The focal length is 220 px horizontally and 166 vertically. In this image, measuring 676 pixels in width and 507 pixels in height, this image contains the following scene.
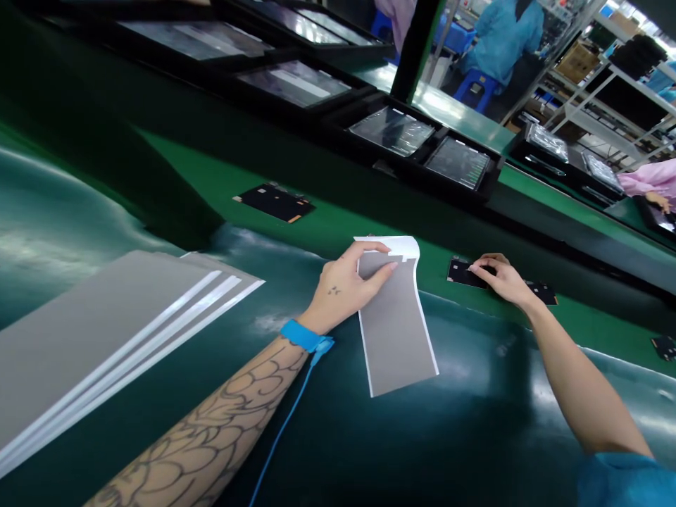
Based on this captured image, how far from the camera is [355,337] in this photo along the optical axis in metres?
0.332

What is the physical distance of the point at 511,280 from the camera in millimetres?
304

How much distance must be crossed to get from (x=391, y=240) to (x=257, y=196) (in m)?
0.242

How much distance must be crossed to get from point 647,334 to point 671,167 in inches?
41.31

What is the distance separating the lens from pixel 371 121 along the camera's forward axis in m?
0.553

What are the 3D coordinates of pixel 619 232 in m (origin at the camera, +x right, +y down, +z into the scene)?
(0.932, -0.100, 0.443)

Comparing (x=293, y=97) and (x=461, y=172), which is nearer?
(x=461, y=172)

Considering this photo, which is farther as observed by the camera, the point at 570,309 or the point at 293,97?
the point at 293,97

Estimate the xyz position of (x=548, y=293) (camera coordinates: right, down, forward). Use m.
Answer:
(0.430, 0.123, 0.345)

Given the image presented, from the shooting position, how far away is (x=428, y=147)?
0.523 metres

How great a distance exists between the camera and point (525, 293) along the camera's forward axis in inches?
11.07

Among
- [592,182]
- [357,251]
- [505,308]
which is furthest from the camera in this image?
[592,182]

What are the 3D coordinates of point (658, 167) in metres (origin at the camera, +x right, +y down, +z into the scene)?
(1.375, -0.546, 0.485)

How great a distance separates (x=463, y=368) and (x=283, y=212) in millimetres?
436

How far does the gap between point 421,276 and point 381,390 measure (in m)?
0.212

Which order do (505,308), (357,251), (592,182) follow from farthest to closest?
(592,182) > (505,308) > (357,251)

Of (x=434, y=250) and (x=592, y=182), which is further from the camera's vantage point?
(x=592, y=182)

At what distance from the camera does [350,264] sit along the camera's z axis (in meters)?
0.300

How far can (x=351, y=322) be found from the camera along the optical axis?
1.120 feet

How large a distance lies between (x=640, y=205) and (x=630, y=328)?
81.7cm

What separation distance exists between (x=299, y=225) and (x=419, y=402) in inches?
15.48

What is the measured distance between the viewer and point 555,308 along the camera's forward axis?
12.99 inches

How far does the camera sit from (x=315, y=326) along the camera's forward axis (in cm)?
29.5
